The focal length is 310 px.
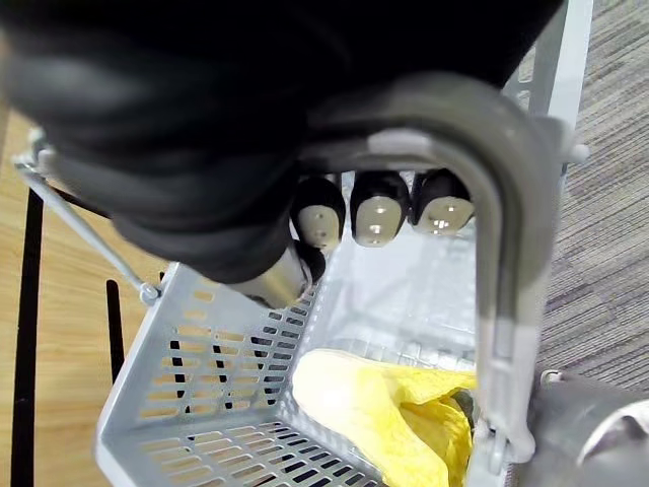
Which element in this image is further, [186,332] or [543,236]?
[186,332]

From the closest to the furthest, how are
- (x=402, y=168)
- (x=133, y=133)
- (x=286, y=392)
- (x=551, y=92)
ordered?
1. (x=133, y=133)
2. (x=402, y=168)
3. (x=551, y=92)
4. (x=286, y=392)

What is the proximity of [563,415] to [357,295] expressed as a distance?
0.245 m

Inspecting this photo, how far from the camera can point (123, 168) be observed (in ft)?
0.159

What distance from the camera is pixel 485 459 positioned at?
0.406 feet

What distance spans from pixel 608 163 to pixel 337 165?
25.68 inches

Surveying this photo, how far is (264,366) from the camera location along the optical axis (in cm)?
34.4

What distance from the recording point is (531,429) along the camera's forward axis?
0.441 ft

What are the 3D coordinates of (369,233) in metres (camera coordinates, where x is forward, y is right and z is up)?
(0.098, 0.017, 0.007)

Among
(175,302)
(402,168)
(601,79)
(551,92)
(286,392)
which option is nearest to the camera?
(402,168)

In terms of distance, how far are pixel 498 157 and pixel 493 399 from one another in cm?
7.3

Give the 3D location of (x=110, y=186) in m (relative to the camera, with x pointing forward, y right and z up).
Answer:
(0.051, -0.034, 0.012)

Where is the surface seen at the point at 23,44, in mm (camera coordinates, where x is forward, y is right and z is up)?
(38, -37, 27)

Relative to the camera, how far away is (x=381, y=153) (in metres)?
0.063

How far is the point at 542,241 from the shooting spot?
0.059m

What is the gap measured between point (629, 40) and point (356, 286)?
66.7 centimetres

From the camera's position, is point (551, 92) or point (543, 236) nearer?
point (543, 236)

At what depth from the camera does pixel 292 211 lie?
0.299ft

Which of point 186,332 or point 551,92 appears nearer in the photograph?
point 551,92

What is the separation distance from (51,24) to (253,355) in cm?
32.6

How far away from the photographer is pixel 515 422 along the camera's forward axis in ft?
0.309

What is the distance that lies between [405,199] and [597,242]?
577mm

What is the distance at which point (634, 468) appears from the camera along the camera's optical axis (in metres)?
0.119
